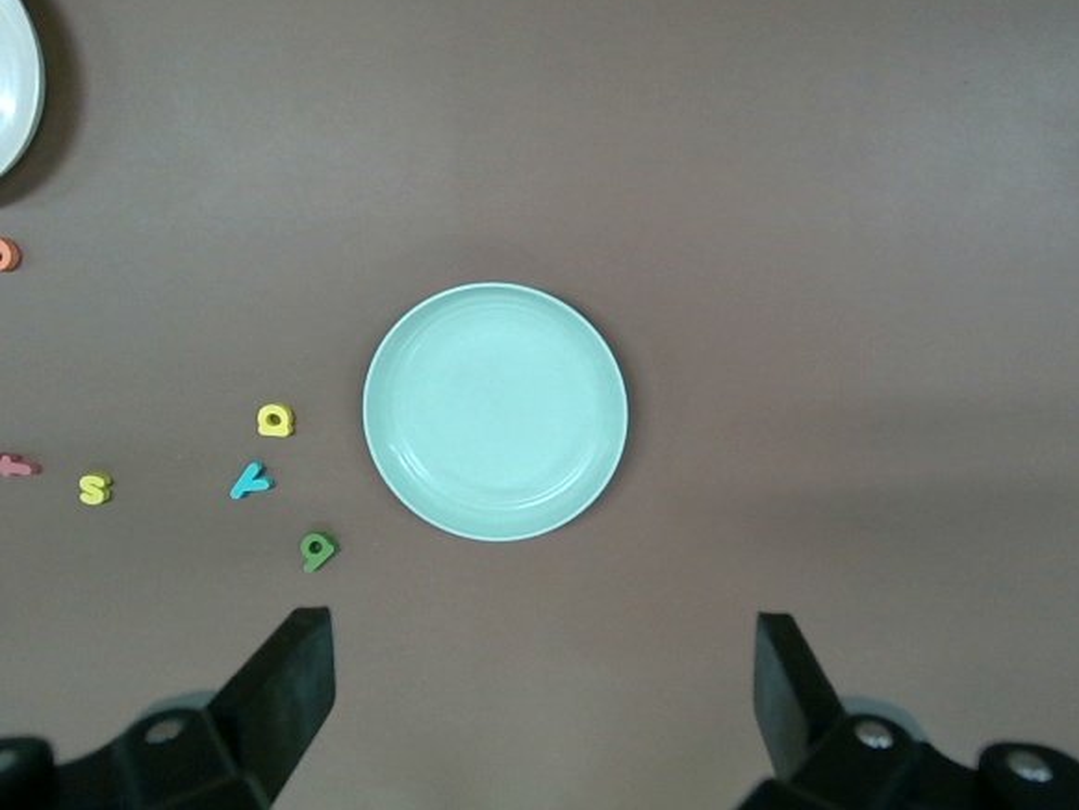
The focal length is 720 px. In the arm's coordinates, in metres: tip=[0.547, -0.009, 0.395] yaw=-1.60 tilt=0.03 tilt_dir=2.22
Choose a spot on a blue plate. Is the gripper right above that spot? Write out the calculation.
Blue plate: pixel (495, 392)
Going straight down, the gripper lands at: (589, 379)
Offset right in the picture ≈ -0.073 m
Offset up in the picture ≈ -0.010 m
Picture right, in the arm's axes = (cos(yaw), sin(yaw)) = (cos(-1.60), sin(-1.60)) = (-0.029, -1.000)
Picture up, in the arm's axes = (-sin(yaw), cos(yaw)) = (1.000, -0.029)
Move = offset right * picture right + offset up * picture up = -0.073 * (-0.029, -1.000) + (-0.010) * (1.000, -0.029) = (-0.008, 0.073) m
Target = tip + move = (0.547, -0.009) + (-0.008, 0.073) = (0.539, 0.064) m
Distance to move = sqrt((-0.008)^2 + 0.073^2) = 0.073 m
Lined up (within 0.02 m)? 0.073 >= 0.02, so no
